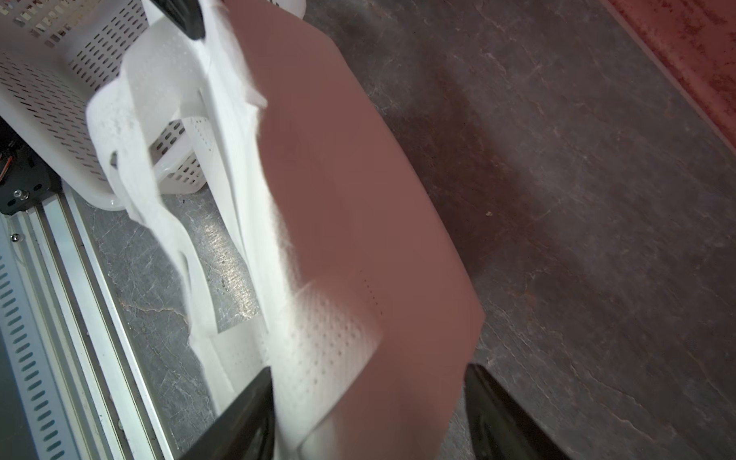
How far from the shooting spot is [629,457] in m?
0.277

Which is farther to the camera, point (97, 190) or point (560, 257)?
point (560, 257)

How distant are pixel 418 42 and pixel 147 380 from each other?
1.659ft

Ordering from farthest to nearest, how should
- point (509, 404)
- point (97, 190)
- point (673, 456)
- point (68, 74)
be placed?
point (68, 74)
point (673, 456)
point (97, 190)
point (509, 404)

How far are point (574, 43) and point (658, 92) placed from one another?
11.6cm

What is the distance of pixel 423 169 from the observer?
33.2 centimetres

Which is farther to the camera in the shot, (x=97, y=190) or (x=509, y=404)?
(x=97, y=190)

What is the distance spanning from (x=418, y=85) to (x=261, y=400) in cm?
36.1

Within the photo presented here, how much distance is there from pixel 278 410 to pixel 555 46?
1.528 ft

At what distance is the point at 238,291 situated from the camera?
0.322 m

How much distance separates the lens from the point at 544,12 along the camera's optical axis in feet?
1.167

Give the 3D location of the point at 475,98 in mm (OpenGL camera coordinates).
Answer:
(137, 155, -342)

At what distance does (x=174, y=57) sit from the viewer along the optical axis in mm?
108

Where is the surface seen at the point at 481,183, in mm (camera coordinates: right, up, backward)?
(137, 52, -326)

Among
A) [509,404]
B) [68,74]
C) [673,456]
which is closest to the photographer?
[509,404]

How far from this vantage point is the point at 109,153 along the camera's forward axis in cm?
10.9

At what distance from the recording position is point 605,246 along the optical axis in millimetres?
308

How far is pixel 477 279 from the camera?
310mm

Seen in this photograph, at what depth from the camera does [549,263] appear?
0.309 metres

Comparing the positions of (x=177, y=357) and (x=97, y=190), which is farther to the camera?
(x=177, y=357)

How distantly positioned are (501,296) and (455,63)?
278mm

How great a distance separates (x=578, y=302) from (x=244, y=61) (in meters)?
0.370

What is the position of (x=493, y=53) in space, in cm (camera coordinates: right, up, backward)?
(16.3, 21.4, -35.0)
